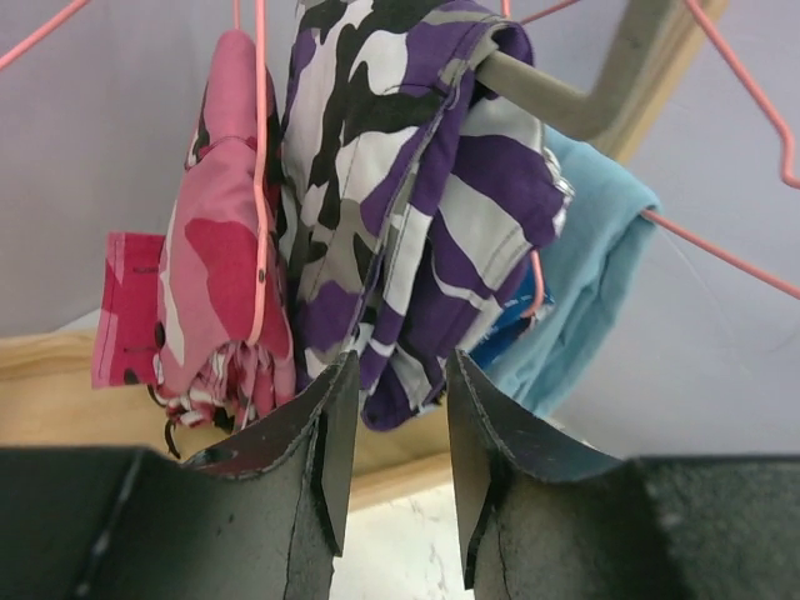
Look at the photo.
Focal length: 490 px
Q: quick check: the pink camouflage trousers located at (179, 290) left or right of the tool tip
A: left
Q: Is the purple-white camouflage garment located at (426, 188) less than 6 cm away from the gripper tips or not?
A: Nope
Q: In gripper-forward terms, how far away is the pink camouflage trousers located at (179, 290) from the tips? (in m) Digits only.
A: 0.104
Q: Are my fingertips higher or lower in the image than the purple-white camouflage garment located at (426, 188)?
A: Lower
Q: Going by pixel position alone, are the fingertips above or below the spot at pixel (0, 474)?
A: Above
